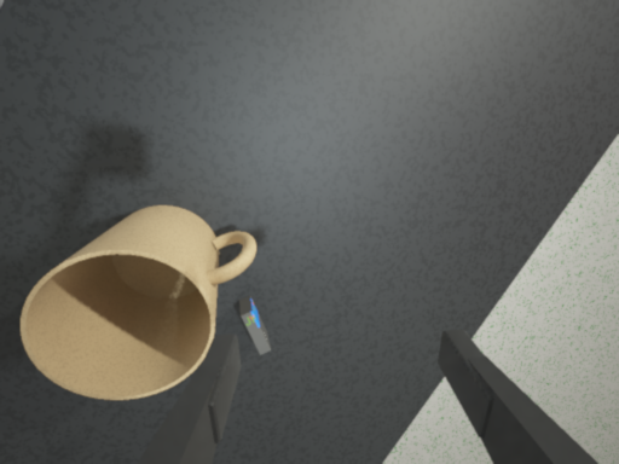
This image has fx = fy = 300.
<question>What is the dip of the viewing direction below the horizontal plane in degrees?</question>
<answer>68</answer>
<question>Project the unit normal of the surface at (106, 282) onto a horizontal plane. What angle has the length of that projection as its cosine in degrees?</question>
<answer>0</answer>
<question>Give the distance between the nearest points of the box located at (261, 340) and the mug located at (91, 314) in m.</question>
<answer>0.037</answer>
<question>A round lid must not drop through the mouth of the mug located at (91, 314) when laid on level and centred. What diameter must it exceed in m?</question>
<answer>0.090</answer>
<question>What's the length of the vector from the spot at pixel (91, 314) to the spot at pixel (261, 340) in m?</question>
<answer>0.143</answer>
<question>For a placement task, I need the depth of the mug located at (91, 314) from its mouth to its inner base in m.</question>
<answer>0.117</answer>
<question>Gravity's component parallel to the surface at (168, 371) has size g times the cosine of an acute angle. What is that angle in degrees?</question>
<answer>0</answer>
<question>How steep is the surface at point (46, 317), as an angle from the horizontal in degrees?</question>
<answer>90</answer>
